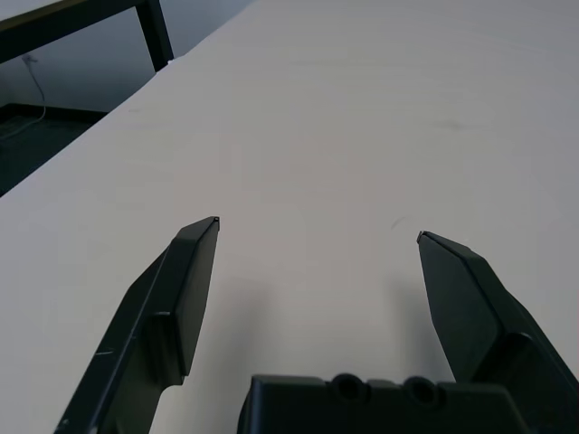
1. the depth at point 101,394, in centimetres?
Approx. 6.0 centimetres
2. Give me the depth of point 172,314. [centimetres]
Approx. 7.7 centimetres
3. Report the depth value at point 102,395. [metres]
Approx. 0.060 metres
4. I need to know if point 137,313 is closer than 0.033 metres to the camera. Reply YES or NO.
NO
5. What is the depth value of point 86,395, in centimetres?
Approx. 6.0 centimetres
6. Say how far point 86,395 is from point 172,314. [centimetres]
Approx. 2.1 centimetres
